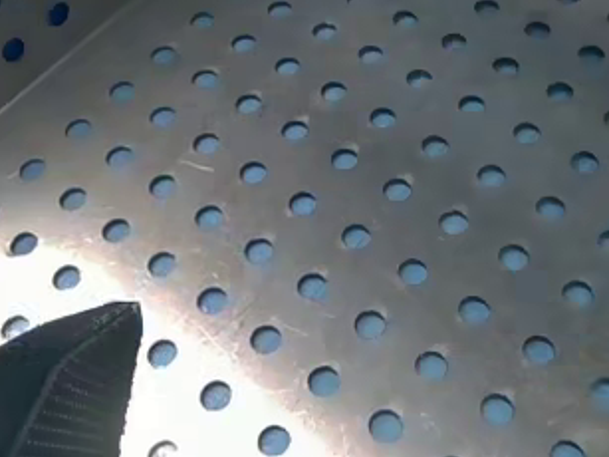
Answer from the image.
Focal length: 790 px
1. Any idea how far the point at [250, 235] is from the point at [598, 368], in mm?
84 mm
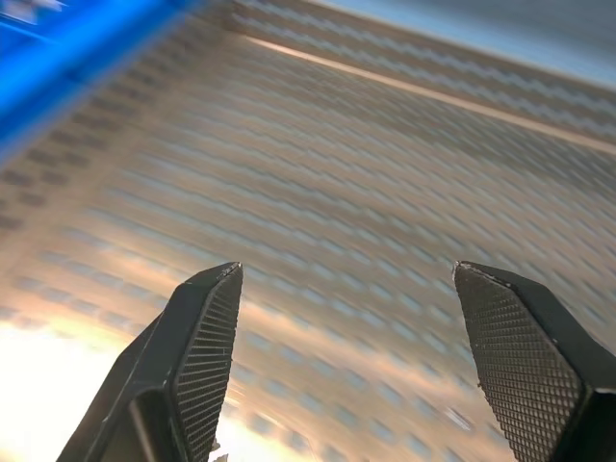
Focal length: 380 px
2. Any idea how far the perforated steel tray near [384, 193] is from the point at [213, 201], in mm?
141 mm
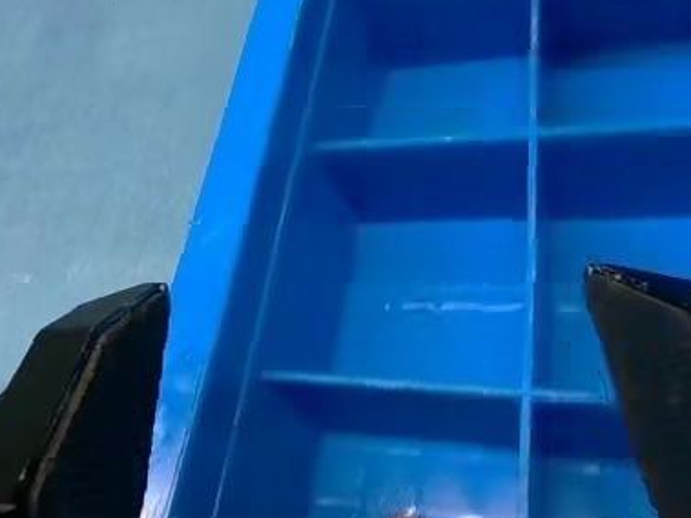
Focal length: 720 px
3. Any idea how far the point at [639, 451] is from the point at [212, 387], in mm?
72 mm
